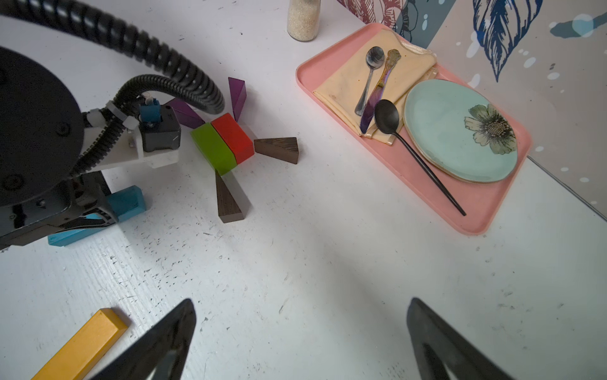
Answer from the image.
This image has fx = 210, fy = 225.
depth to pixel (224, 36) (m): 0.408
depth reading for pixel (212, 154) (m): 0.275
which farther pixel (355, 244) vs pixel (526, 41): pixel (526, 41)
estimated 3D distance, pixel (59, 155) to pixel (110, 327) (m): 0.187
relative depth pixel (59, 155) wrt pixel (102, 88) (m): -0.227
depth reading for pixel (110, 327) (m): 0.204
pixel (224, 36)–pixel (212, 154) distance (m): 0.268
